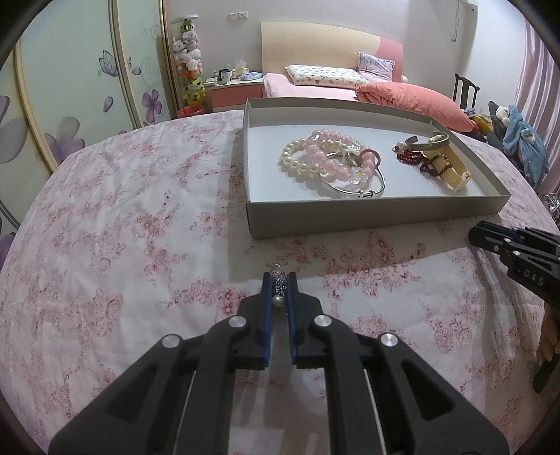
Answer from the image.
Guess how far the spot at 361,356 is from the lens. (in metres) Tell me briefly.
0.064 m or so.
Next: the spot at 345,171 or the spot at 130,80, which is closer to the camera? Tell me briefly.
The spot at 345,171, it seems.
What depth does the camera see the spot at 418,285 at, in metres? Answer in a sentence.
The camera is 0.126 m from the spot at 418,285.
How far into the scene is the spot at 218,289, counting from the camera, in metres? Tell me briefly.
Estimated at 0.126 m.
What's the camera depth reading for the spot at 420,273, in metres? Answer in a sentence.
That's 0.132 m.
What depth would a depth sensor at the camera report for the spot at 350,114, in metres? Tell me briefly.
About 0.275 m from the camera.
